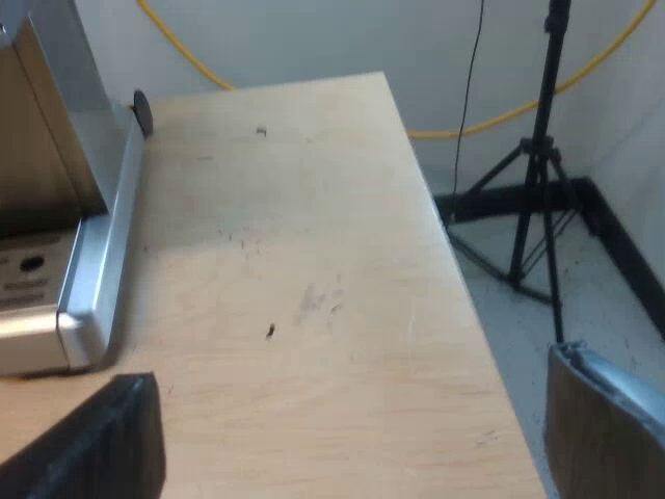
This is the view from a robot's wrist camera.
[request] what depth is the point at (133, 272) at
[reply] 55.8 cm
[request] what depth is the point at (113, 30) at
[reply] 111.5 cm
[request] what depth is the point at (533, 325) at
[reply] 142.7 cm
[request] what depth is the point at (367, 349) at
[reply] 48.2 cm
[request] what depth is the point at (423, 98) at
[reply] 131.6 cm
[request] what depth is the point at (108, 219) at
[reply] 53.1 cm
[request] Distance of the point at (574, 156) from camera < 66 cm? (yes/no)
[reply] no
